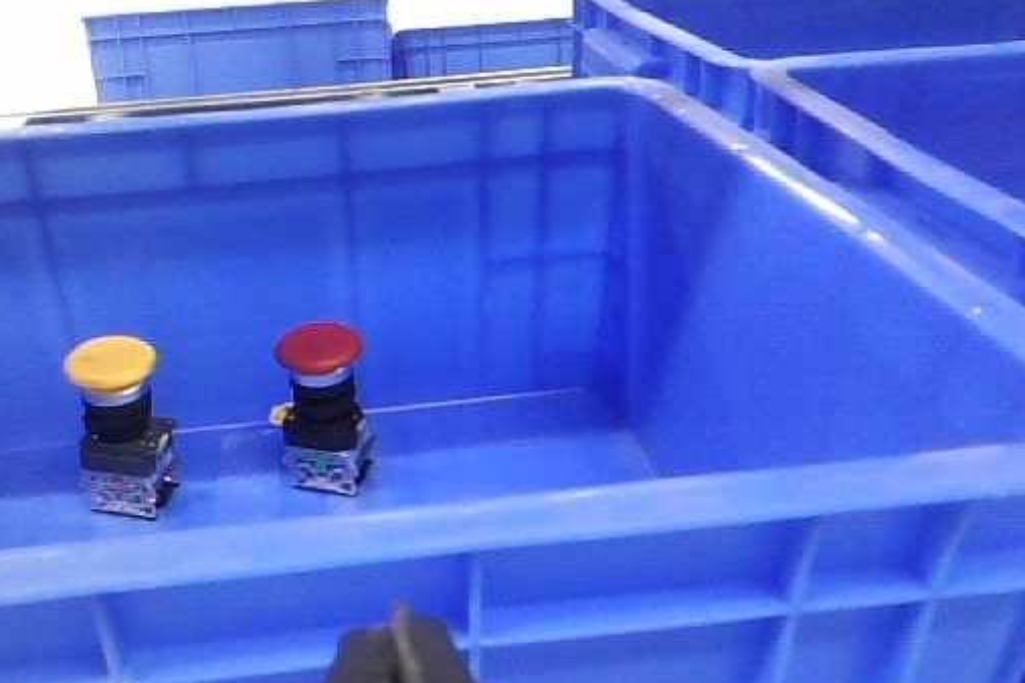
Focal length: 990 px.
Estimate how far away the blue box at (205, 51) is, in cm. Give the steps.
Actual span ≈ 30.6 cm
Edge pixels: (92, 60), (388, 37)
Span in the image = √((388 − 92)² + (60 − 37)²) = 297 px
Distance = focal length × actual span ÷ span in the image = 990 × 30.6 ÷ 297 = 102.0 cm
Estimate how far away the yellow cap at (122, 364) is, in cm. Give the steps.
Actual span ≈ 3.6 cm
Edge pixels: (65, 364), (156, 364)
Span in the image = 156 − 65 = 91 px
Distance = focal length × actual span ÷ span in the image = 990 × 3.6 ÷ 91 = 39.2 cm
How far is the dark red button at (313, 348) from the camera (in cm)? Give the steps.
Actual span ≈ 3.6 cm
Edge pixels: (275, 348), (362, 348)
Span in the image = 362 − 275 = 87 px
Distance = focal length × actual span ÷ span in the image = 990 × 3.6 ÷ 87 = 41.0 cm
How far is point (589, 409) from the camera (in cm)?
49.0
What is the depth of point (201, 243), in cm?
43.7
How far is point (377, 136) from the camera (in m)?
0.424
